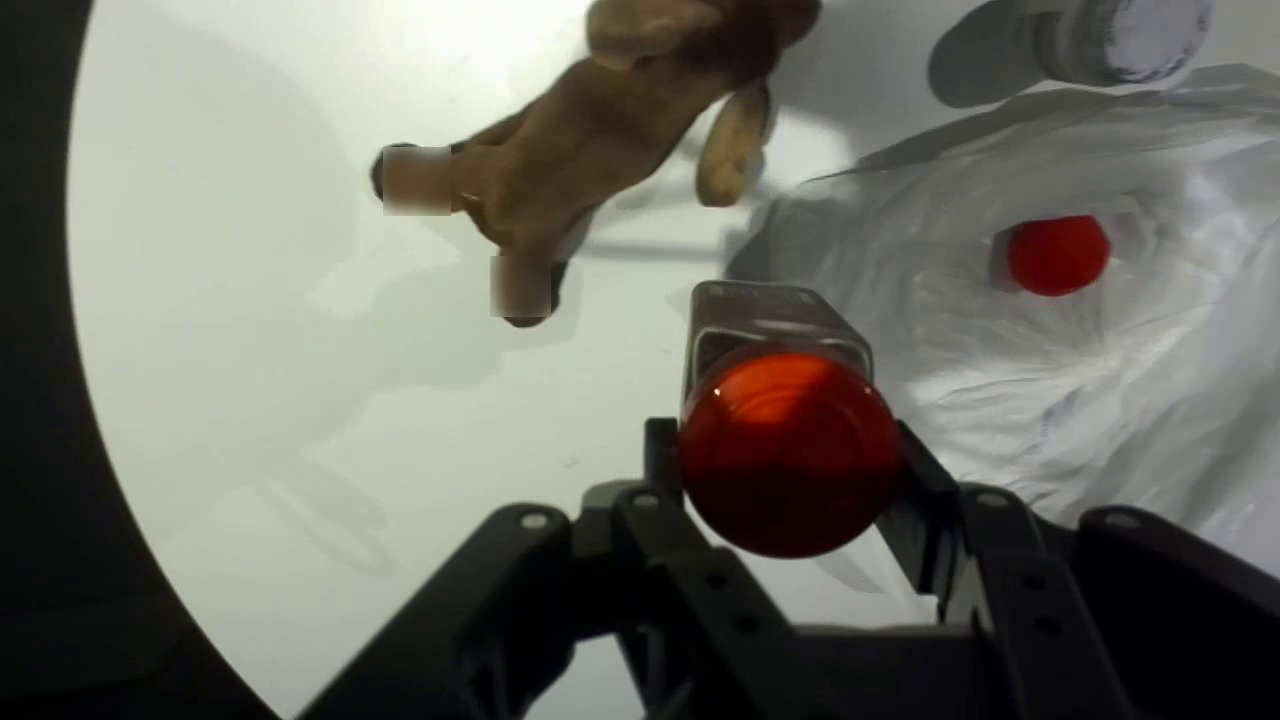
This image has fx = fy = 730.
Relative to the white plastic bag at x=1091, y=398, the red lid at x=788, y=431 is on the left in the image.
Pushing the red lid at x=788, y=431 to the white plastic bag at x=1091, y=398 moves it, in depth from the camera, farther
